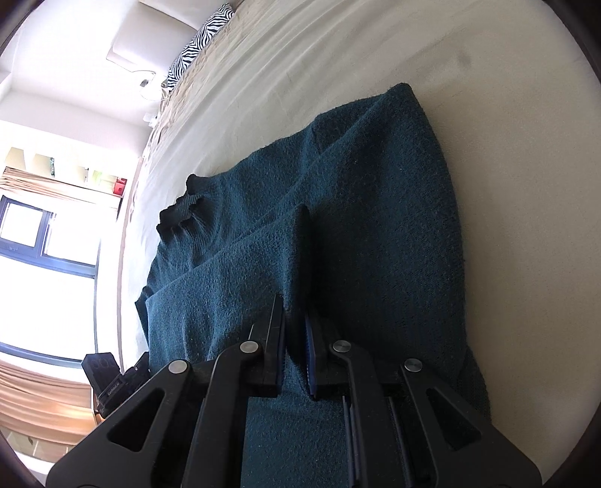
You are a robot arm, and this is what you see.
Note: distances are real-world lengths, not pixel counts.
point-to-point distance point (226, 314)–point (188, 198) = 15.7 centimetres.
point (425, 244) distance to camera = 7.6 centimetres.
depth to point (290, 277) = 10.7 centimetres.
range point (346, 147) to point (290, 277) = 6.7 centimetres.
sensor-to-point (346, 147) distance = 10.3 centimetres.
